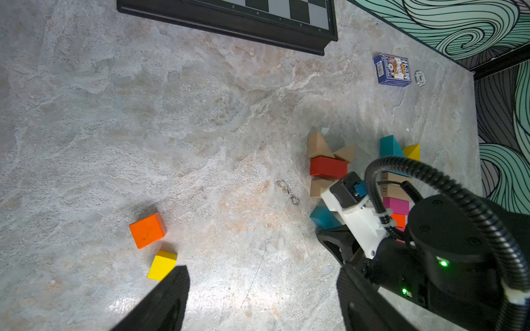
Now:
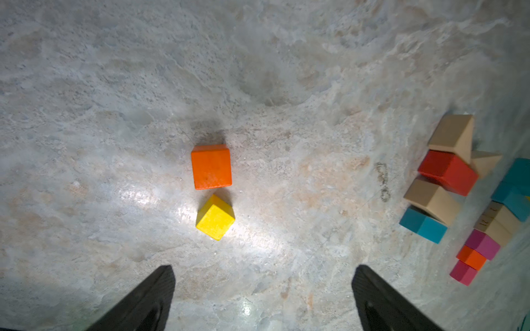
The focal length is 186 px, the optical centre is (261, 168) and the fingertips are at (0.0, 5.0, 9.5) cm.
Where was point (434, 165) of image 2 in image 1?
[315, 167]
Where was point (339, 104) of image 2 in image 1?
[230, 157]
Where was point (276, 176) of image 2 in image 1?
[204, 219]
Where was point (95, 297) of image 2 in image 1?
out of view
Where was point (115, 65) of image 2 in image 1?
[71, 192]
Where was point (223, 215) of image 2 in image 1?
[166, 260]
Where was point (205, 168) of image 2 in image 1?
[141, 232]
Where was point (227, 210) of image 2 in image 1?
[169, 256]
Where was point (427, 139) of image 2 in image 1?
[305, 152]
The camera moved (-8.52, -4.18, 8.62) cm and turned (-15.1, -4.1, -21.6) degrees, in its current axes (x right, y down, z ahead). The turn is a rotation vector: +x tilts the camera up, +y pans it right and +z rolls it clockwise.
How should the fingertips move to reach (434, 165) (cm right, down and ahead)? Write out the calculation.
Match in image 1: (315, 167)
Lens distortion: small
Corrected for the turn = (315, 167) rotated by (15.1, 4.1, 21.6) degrees = (337, 141)
Disparity in x = 337 - 434 = -97 px
Pixels from centre = 337 - 261 = 76 px
Depth = (focal length * move right - pixels from centre * move ahead) / disparity = (186 * (-8.52) - 76 * 8.62) / (-97) = (-1584.72 - 655.12) / (-97) = -2239.84 / (-97) = 23.1 cm
Right of the camera = (x - centre x) * depth / focal length = (434 - 261) * 23.1 / 186 = 21.5 cm
Down from the camera = (y - centre y) * depth / focal length = (165 - 168) * 23.1 / 186 = -0.4 cm
From the fingertips = (right, down, depth) - fingertips = (21.5, -0.4, 23.1) - (0.0, 5.0, 9.5) = (21.5, -5.4, 13.6) cm
Between the fingers? no
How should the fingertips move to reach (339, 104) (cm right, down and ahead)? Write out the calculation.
Match in image 1: (230, 157)
Lens distortion: small
Corrected for the turn = (230, 157) rotated by (15.1, 4.1, 21.6) degrees = (258, 98)
Disparity in x = 258 - 339 = -81 px
Pixels from centre = 258 - 261 = -3 px
Depth = (focal length * move right - pixels from centre * move ahead) / disparity = (186 * (-8.52) - (-3) * 8.62) / (-81) = (-1584.72 - (-25.86)) / (-81) = -1558.86 / (-81) = 19.2 cm
Right of the camera ~ 8.0 cm
Down from the camera ~ -6.2 cm
From the fingertips = (right, down, depth) - fingertips = (8.0, -6.2, 19.2) - (0.0, 5.0, 9.5) = (8.0, -11.2, 9.7) cm
Between the fingers? no
